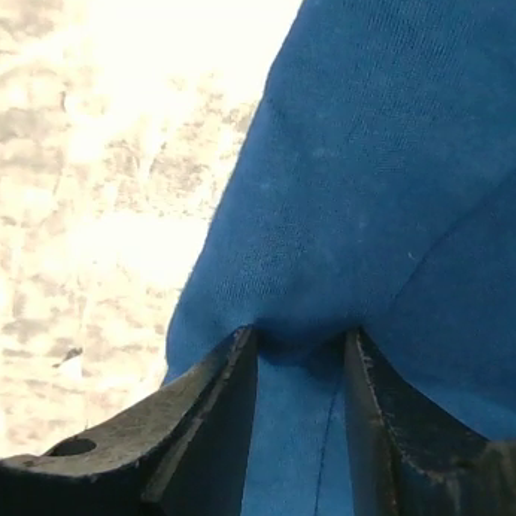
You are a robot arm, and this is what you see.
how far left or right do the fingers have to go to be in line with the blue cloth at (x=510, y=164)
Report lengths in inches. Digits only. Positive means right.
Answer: +1.9
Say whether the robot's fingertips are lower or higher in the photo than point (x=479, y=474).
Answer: higher
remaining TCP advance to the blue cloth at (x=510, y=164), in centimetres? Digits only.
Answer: 2.3
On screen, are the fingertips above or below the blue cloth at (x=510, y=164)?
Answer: below
